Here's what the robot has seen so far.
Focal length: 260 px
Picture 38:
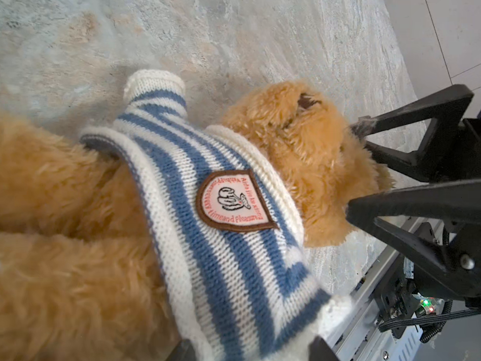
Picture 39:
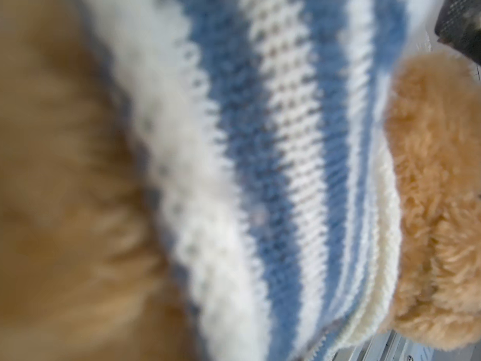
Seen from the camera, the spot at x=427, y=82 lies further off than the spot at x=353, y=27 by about 31 mm.
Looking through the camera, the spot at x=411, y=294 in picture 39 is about 84 mm away.
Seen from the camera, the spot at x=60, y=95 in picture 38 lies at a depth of 183 mm.
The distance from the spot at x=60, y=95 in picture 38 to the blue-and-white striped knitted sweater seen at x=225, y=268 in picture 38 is 163 mm.
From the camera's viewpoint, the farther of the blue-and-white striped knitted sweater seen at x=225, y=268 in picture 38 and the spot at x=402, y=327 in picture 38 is the spot at x=402, y=327 in picture 38.
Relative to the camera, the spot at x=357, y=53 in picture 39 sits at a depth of 51 mm.
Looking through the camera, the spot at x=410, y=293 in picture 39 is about 83 mm away.
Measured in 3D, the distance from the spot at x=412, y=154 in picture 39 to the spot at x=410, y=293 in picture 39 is 44 mm.
